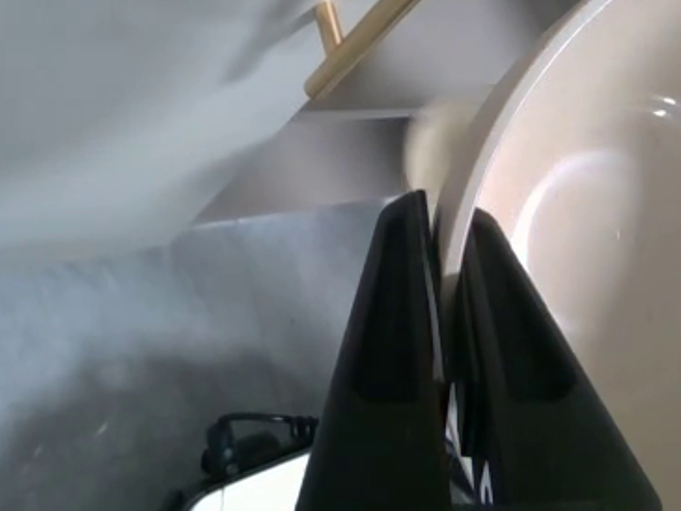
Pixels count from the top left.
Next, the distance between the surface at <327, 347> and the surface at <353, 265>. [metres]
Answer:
Around 0.131 metres
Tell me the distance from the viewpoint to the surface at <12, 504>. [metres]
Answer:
Around 0.676 metres
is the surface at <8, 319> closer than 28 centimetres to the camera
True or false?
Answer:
False
